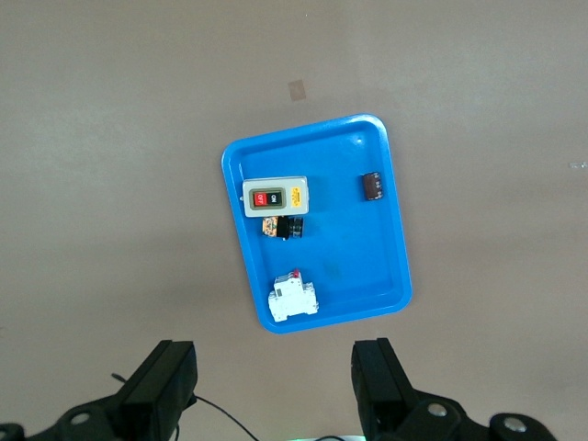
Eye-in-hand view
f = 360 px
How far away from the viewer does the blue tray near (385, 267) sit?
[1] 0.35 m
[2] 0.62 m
[2] 0.62 m
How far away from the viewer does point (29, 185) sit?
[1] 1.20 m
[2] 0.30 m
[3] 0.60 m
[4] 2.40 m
[3] 0.60 m
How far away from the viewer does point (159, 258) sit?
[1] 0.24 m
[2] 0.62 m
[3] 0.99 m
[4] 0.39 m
[2] 0.62 m
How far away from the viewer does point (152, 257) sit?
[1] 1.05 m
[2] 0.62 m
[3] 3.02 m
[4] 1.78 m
[2] 0.62 m
